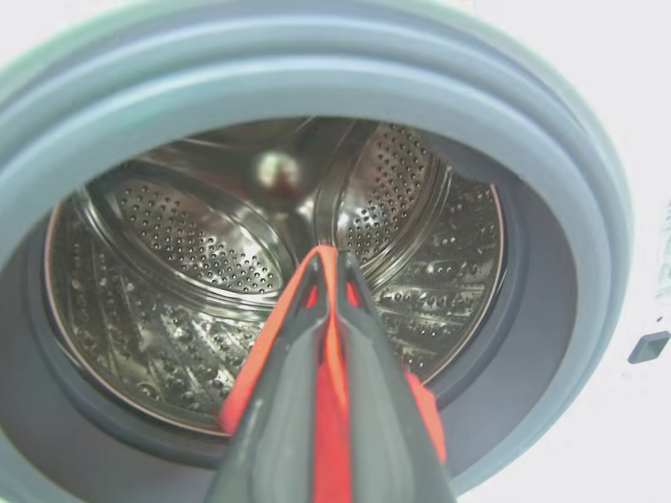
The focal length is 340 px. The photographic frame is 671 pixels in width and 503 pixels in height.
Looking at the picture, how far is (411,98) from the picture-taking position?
11.1 cm

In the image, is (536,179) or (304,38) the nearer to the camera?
(304,38)

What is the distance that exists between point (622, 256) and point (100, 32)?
0.223m

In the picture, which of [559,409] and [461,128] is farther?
[559,409]

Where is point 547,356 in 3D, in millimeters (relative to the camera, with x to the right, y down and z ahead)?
(140, 70, 226)

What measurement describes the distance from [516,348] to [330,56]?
0.238 metres

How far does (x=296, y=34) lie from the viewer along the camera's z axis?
100mm

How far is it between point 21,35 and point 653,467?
432 millimetres

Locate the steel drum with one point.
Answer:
(193, 245)

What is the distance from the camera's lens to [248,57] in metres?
0.102

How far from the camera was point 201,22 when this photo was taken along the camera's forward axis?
0.095 meters

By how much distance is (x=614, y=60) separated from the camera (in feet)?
0.374

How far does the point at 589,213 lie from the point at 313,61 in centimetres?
12.9

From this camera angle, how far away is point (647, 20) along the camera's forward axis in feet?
0.352

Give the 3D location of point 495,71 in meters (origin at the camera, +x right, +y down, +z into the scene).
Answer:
(0.052, -0.059, 0.110)

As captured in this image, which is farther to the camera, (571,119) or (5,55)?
(571,119)

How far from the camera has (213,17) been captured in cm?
9.5

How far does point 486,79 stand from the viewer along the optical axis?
0.111m
